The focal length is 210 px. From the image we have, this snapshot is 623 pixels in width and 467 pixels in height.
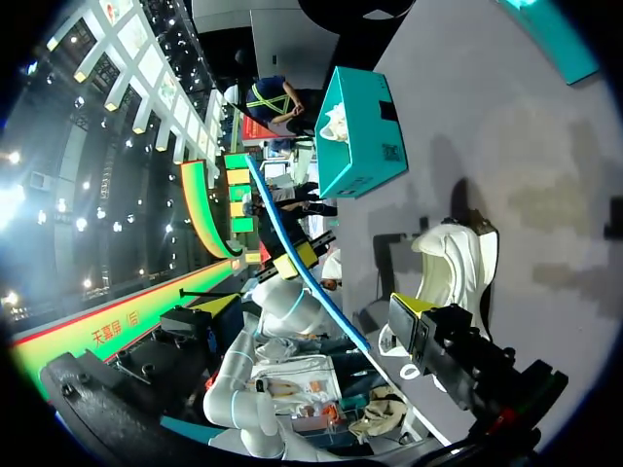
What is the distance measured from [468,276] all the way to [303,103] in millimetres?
2162

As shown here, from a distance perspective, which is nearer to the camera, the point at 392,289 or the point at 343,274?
the point at 392,289

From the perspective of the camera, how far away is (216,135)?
6.803 meters

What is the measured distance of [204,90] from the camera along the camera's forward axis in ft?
18.710

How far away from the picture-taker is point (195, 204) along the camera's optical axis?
6.197 meters

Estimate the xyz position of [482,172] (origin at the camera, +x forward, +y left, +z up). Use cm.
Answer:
(22.6, -24.7, 7.6)

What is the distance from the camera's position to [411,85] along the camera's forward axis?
0.350 m

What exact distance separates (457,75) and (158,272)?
24.284 feet

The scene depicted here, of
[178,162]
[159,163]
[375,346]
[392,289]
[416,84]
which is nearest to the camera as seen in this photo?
[416,84]

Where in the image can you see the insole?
(450, 267)

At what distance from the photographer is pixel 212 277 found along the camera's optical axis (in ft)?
23.308

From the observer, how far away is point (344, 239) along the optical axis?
38.09 inches

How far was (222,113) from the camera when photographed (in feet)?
21.757

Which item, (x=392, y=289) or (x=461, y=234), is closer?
(x=461, y=234)

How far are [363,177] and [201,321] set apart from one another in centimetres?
48.8

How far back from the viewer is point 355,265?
816 millimetres

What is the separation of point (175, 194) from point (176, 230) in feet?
4.074

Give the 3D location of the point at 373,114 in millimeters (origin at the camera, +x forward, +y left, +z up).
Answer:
(424, -134, 258)
